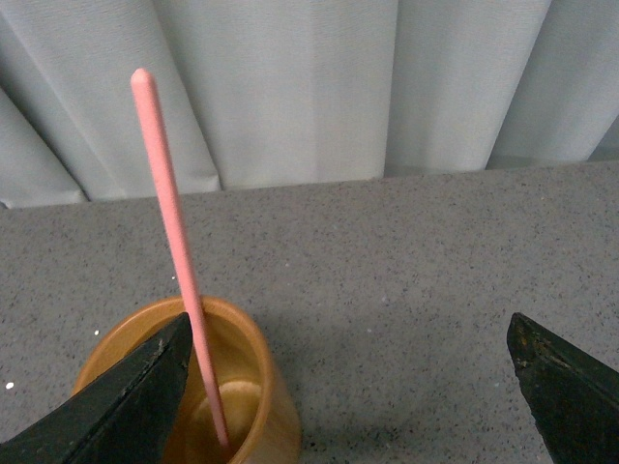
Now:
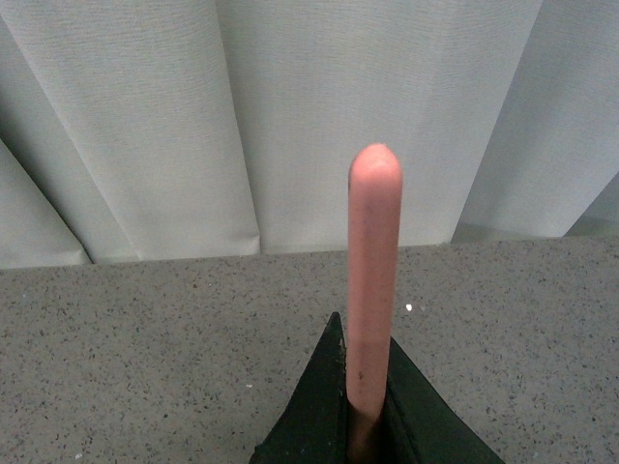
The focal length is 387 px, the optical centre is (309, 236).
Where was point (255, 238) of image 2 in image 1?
[214, 177]
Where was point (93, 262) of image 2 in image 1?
[89, 200]
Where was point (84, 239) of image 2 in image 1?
[81, 181]
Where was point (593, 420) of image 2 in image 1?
[468, 304]
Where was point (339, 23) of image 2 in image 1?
out of view
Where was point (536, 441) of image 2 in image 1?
[417, 319]
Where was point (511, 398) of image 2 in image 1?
[404, 290]
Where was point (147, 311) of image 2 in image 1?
[127, 233]
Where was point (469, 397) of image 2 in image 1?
[370, 290]
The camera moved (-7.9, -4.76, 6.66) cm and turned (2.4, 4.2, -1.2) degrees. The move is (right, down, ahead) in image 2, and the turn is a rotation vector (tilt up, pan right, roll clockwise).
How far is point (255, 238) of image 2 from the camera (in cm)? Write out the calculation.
Match in image 1: (214, 177)
Lens distortion: small
With the camera's turn undone = (214, 177) rotated by (-2.4, -4.2, 1.2) degrees = (185, 190)
Parallax in x = 185 - 255 = -70 px
Pixels from centre = 185 - 309 = -124 px
Depth = (focal length * move right - pixels from centre * move ahead) / parallax = (387 * (-7.9) - (-124) * 6.66) / (-70) = (-3057.3 - (-825.84)) / (-70) = -2231.46 / (-70) = 31.9 cm
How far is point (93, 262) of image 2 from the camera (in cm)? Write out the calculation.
Match in image 1: (89, 200)
Lens distortion: small
With the camera's turn undone = (89, 200) rotated by (-2.4, -4.2, 1.2) degrees = (51, 210)
Parallax in y = 210 - 262 = -52 px
Pixels from centre = 210 - 236 = -26 px
Depth = (focal length * move down - pixels from centre * move ahead) / parallax = (387 * (-4.76) - (-26) * 6.66) / (-52) = (-1842.12 - (-173.16)) / (-52) = -1668.96 / (-52) = 32.1 cm
